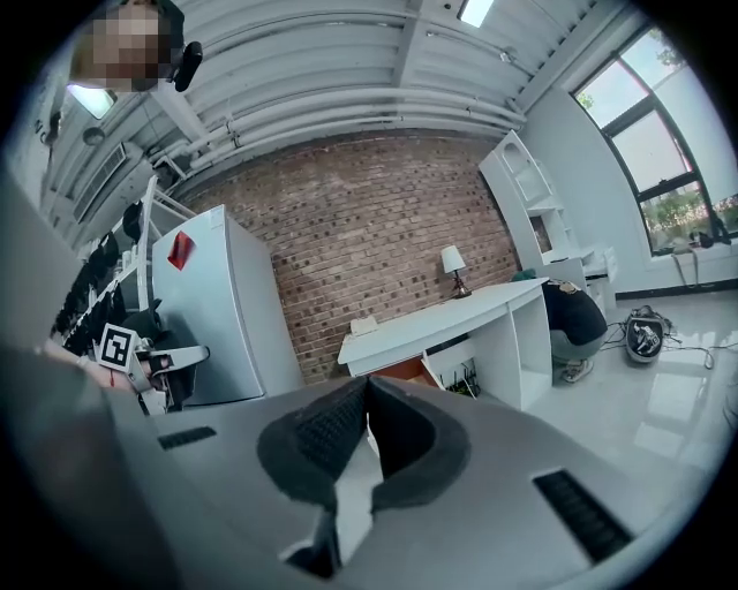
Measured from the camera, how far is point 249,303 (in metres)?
0.701

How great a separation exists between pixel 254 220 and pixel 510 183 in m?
2.218

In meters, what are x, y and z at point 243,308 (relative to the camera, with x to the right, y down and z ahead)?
(-0.521, 0.063, 0.638)

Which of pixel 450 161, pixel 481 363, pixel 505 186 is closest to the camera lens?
pixel 481 363

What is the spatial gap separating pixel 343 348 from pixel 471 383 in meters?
1.081

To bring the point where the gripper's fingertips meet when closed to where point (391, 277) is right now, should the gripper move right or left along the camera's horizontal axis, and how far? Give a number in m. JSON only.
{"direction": "right", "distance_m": 0.175}

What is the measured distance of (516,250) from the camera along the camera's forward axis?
143.3 cm

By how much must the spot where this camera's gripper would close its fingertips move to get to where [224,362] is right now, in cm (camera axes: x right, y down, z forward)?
(-56.4, 22.1, 44.1)

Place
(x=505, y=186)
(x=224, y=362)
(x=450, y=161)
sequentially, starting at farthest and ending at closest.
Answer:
(x=450, y=161)
(x=505, y=186)
(x=224, y=362)

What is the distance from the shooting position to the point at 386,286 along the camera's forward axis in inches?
49.91

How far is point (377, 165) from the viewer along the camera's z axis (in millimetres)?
1334

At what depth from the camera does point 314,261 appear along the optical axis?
1225mm

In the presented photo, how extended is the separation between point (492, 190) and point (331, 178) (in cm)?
154.1

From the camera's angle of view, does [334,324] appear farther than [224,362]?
Yes

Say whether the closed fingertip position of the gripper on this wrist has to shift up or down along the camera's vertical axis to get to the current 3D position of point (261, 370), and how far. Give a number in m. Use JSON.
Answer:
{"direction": "down", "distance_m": 0.266}

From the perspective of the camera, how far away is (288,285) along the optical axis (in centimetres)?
119.4

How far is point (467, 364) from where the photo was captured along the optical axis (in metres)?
1.179

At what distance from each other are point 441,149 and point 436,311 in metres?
1.699

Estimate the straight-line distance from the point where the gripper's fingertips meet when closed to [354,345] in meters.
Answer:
0.751

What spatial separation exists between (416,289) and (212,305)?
1.229 m

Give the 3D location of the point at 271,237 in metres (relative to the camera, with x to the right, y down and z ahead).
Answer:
(-0.741, -0.423, 1.199)

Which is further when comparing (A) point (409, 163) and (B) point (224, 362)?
(A) point (409, 163)

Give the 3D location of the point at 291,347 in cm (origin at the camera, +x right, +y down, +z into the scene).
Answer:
(-51.0, 35.7, 106.7)

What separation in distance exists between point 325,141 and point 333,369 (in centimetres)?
198.8

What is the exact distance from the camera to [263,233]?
3.919ft

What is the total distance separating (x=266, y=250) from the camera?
108.7 cm

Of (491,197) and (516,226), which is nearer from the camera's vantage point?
(516,226)
